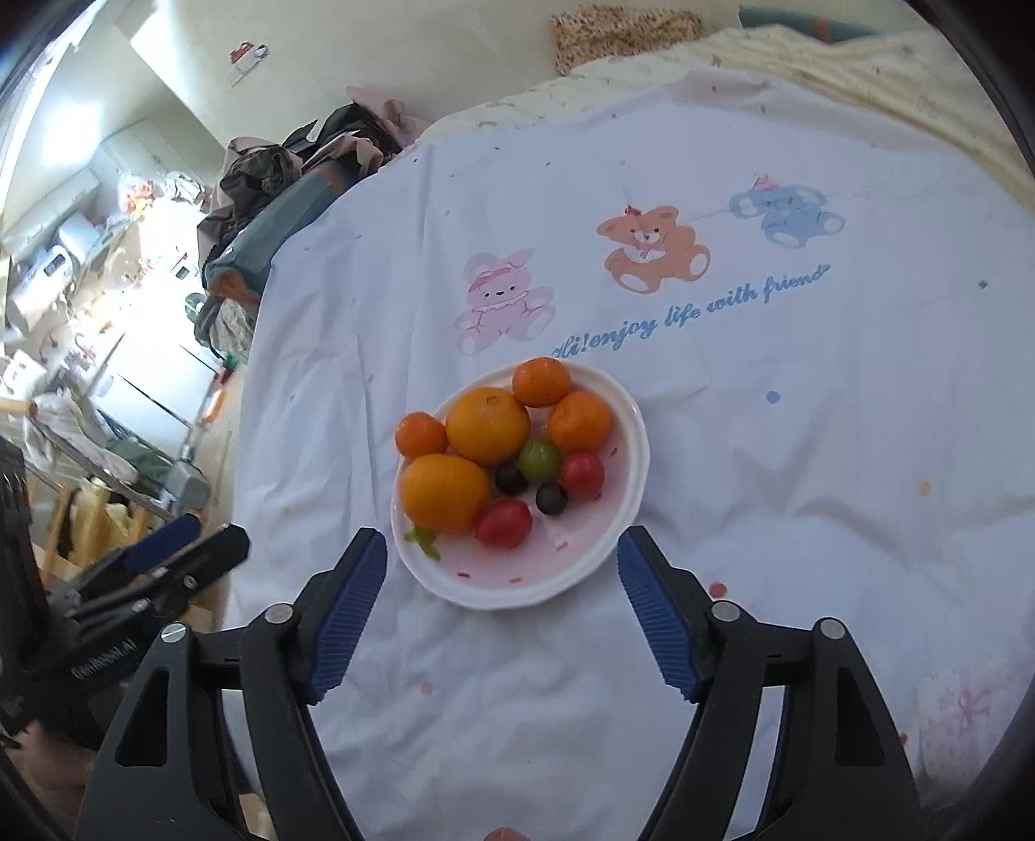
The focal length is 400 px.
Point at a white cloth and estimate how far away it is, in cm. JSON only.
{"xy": [839, 427], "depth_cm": 18.9}
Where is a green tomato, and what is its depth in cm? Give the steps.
Position in the image: (541, 459)
Endpoints: (533, 482), (545, 440)
Size in the image = √((545 - 533)² + (482 - 440)²) = 44 px
Physical size ≈ 3.0 cm
Distance = focal length × physical size / size in the image = 400 × 3.0 / 44 = 27.3 cm
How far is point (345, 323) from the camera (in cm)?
49.6
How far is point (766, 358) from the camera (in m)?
0.240
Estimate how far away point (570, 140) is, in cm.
54.9
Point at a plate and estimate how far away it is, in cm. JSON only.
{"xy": [476, 576], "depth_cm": 25.7}
